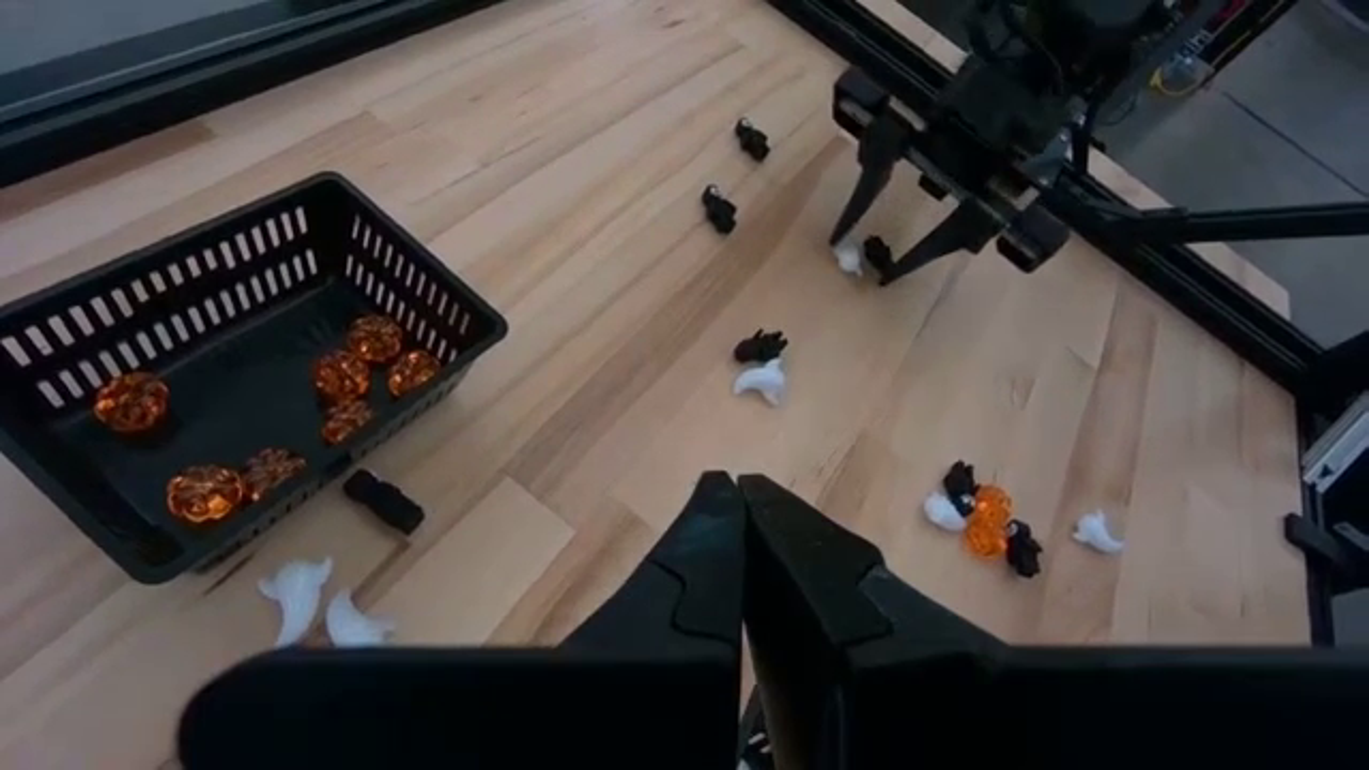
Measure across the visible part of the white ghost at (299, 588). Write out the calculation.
Actual span ≈ 2.4 cm
Edge pixels: (291, 563), (310, 622)
Span in the image = √((310 − 291)² + (622 − 563)²) = 62 px
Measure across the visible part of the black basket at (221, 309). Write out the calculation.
Actual span ≈ 15.6 cm
Edge pixels: (41, 487), (394, 224)
Span in the image = √((394 − 41)² + (487 − 224)²) = 440 px
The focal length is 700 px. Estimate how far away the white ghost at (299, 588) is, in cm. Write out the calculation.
Depth = focal length × actual span / span in the image = 700 × 2.4 / 62 = 27.1 cm
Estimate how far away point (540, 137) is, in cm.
44.6
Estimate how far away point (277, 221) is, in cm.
29.4
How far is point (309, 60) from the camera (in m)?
0.40
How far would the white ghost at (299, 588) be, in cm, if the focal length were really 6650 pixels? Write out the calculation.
Depth = focal length × actual span / span in the image = 6650 × 2.4 / 62 = 257.4 cm
